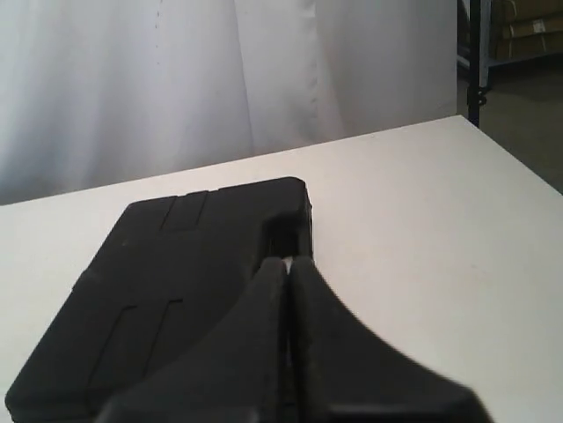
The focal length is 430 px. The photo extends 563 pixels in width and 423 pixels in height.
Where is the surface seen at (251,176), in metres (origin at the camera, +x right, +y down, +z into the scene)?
(-0.044, -0.025, 0.642)

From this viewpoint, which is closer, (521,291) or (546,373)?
(546,373)

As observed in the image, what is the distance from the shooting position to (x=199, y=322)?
12.61 inches

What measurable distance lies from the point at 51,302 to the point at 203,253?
7.85 inches

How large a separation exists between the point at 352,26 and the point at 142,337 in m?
0.632

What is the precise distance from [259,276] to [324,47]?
72.0 centimetres

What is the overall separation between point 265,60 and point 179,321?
564mm

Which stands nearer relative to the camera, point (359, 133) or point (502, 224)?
point (502, 224)

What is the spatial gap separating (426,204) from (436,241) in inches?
2.68

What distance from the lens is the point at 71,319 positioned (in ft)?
1.152

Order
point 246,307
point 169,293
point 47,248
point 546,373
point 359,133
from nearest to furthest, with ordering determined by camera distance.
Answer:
1. point 246,307
2. point 546,373
3. point 169,293
4. point 47,248
5. point 359,133

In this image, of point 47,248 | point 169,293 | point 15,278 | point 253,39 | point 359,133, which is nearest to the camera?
point 169,293

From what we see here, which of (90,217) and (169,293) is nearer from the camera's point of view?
(169,293)

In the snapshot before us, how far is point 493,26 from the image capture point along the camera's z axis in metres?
2.487

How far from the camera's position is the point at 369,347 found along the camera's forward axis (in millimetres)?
72

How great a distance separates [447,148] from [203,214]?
35.7 cm

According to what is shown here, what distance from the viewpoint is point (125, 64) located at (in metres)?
0.788

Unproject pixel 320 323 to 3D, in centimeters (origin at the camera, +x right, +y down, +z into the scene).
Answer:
(0.7, 2.4, 8.1)

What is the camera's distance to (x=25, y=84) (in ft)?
2.597

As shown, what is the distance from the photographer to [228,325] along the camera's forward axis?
0.080m

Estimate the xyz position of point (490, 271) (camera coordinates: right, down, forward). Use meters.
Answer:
(0.189, 0.070, 0.394)

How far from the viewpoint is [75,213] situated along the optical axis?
64.1 cm

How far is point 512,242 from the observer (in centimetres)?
42.1
